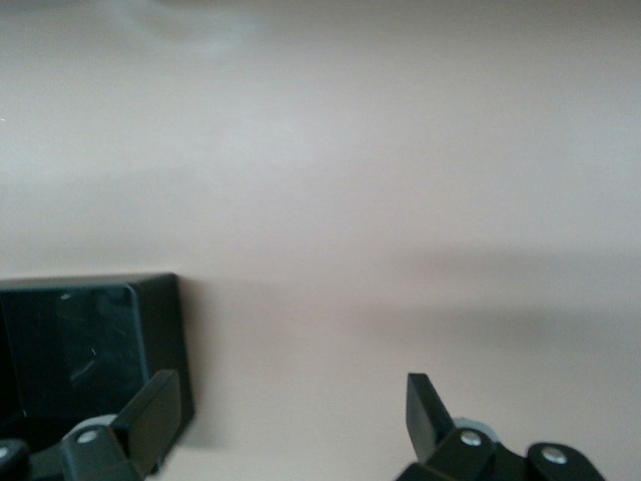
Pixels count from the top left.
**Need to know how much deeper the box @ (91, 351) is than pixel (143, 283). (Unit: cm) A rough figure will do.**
10 cm

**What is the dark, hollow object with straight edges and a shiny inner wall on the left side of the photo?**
A black box

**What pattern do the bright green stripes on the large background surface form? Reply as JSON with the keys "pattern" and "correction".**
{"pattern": null, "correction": "The background surface has no green stripes; it is a plain pale greyish white."}

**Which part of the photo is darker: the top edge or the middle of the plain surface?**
The top edge

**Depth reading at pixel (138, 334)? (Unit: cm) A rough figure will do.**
44 cm

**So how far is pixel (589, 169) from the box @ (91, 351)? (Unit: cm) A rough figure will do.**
68 cm

